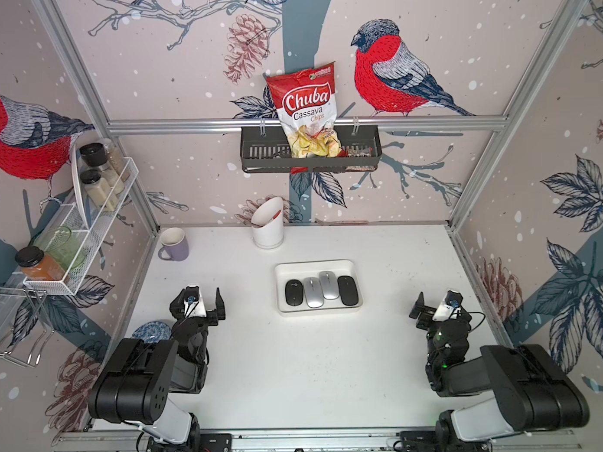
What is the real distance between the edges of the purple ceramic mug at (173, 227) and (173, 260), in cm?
11.5
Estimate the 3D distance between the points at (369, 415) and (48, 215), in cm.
92.4
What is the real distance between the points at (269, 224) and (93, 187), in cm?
50.3
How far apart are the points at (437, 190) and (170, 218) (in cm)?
103.8
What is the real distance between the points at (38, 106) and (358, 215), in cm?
101.9
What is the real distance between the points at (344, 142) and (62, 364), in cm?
96.7
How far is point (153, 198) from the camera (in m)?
1.174
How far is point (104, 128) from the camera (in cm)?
92.3
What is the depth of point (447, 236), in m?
1.194
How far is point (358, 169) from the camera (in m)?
0.910
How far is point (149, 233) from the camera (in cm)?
125.8
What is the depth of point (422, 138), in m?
1.024
